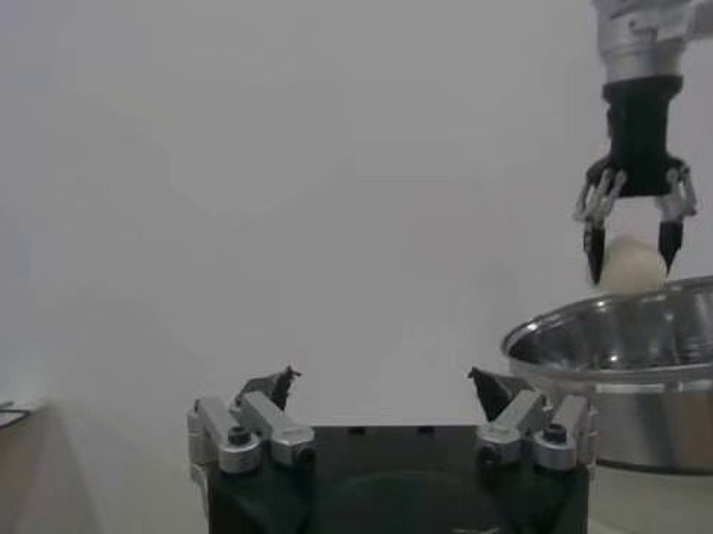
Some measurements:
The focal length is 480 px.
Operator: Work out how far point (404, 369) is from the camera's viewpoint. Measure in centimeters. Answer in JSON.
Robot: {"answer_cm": 71.9}
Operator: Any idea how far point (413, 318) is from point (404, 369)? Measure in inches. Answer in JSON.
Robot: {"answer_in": 3.1}
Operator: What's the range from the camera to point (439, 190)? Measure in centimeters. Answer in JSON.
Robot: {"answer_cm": 68.8}
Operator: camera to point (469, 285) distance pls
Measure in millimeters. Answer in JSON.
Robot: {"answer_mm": 704}
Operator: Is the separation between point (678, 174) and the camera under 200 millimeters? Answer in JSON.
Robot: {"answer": false}
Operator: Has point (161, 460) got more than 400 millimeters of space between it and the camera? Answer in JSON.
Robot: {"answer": true}
